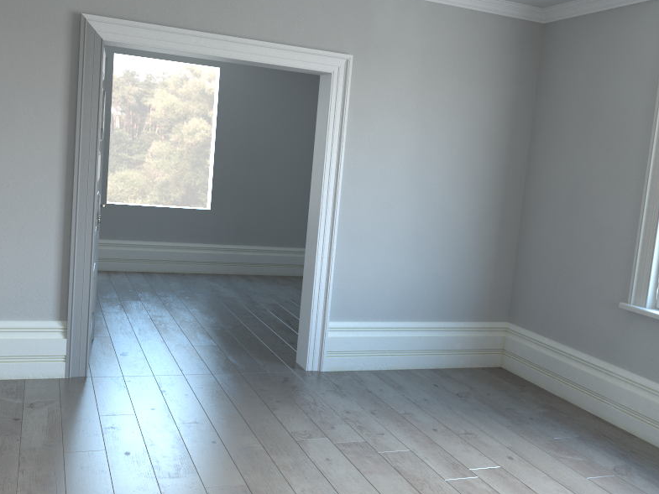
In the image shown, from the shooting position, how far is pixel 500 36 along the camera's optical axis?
17.9 ft

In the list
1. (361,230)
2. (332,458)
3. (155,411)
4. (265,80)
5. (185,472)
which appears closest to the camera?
(185,472)

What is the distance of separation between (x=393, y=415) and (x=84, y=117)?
2.57 meters

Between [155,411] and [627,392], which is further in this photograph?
[627,392]

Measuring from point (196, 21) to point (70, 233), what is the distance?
1525mm

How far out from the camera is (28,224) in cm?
451

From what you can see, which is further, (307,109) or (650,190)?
(307,109)

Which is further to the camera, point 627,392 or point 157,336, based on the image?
point 157,336

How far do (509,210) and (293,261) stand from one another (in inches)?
163

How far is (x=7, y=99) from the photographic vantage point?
438 cm

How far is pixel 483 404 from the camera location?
4.82m

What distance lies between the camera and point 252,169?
9.06m

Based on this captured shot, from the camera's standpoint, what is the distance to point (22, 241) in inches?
178

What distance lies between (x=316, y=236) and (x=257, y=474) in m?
2.03

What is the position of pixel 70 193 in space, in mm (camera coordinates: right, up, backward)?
(-1566, 324, -4568)

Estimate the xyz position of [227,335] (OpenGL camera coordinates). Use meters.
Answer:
(-0.82, -0.72, -6.07)

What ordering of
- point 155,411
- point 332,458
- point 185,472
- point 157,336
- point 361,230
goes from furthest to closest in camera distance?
point 157,336 > point 361,230 > point 155,411 > point 332,458 > point 185,472

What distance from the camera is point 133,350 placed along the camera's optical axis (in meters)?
5.42

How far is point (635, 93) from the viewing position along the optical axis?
4.65 metres

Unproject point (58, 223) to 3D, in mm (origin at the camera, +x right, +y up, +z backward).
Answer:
(-1637, 141, -4569)

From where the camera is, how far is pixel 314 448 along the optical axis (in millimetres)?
3858

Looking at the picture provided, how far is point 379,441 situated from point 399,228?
1816 millimetres

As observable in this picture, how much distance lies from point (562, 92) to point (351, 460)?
3122 mm
